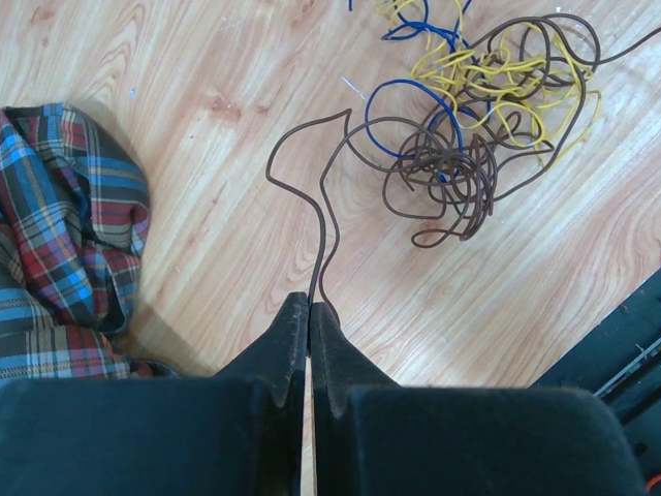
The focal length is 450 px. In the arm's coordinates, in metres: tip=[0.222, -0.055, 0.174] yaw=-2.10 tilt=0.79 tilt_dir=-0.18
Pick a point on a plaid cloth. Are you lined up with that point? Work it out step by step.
Plaid cloth: at (3, 252)
Spot straight below the gripper: (392, 249)
Error right in the image ≈ -0.249 m
Error up in the image ≈ -0.006 m
Image right, in the arm's axes = (cos(yaw), sin(yaw)) = (cos(-2.10), sin(-2.10)) = (-0.505, -0.863)
Image up, in the arm's axes = (-sin(yaw), cos(yaw)) = (0.863, -0.505)
Move = error right × image right + error up × image up = -0.249 × (-0.505, -0.863) + (-0.006) × (0.863, -0.505) = (0.121, 0.218) m
Goal = tip + move = (0.222, -0.055) + (0.121, 0.218) = (0.343, 0.163) m
Distance to move = √(0.121² + 0.218²) = 0.249 m
Lined up (within 0.02 m)? 0.249 ≥ 0.02, so no
